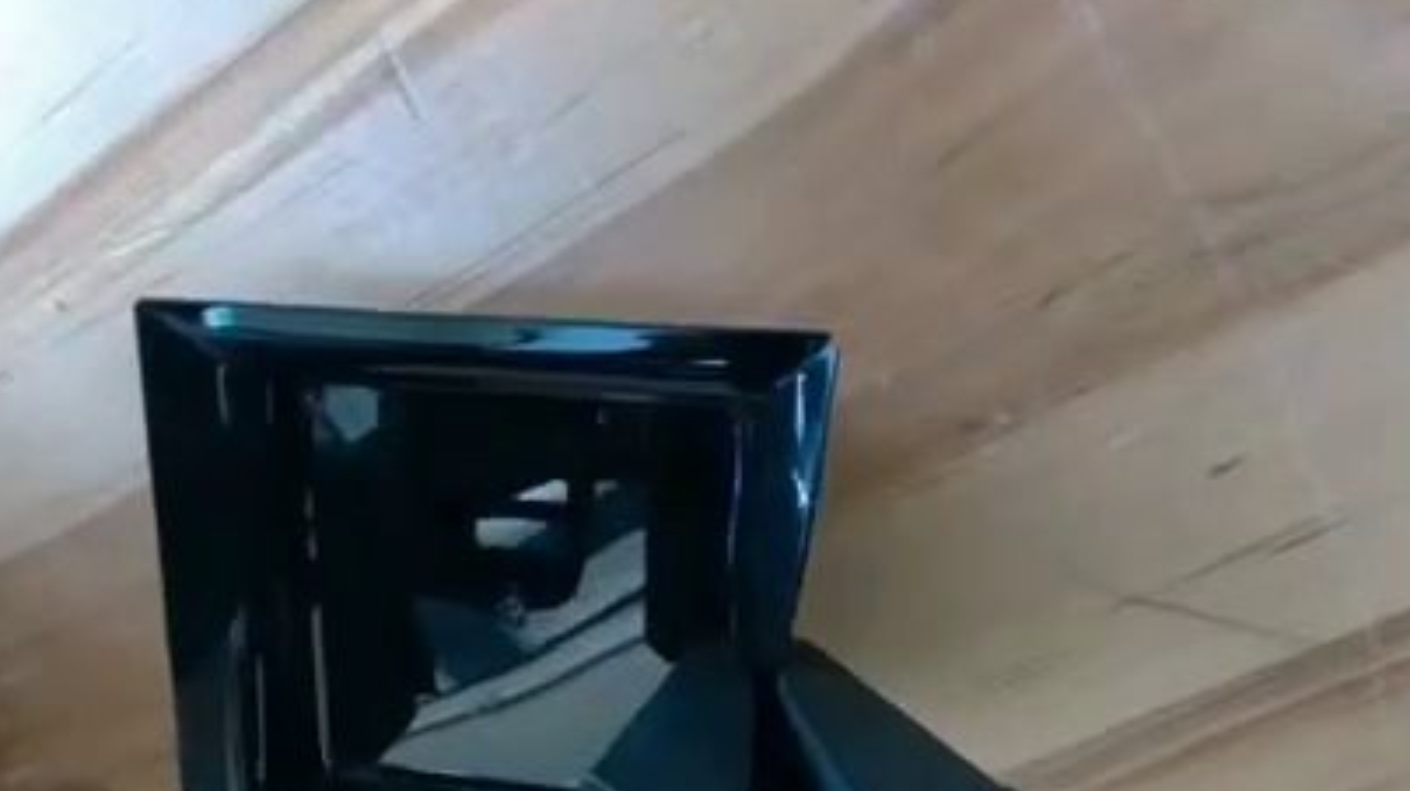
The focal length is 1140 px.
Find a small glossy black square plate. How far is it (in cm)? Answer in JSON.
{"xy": [484, 505], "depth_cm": 11.1}
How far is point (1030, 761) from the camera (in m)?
0.116
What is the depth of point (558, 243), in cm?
10.8
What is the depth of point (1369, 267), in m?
0.098
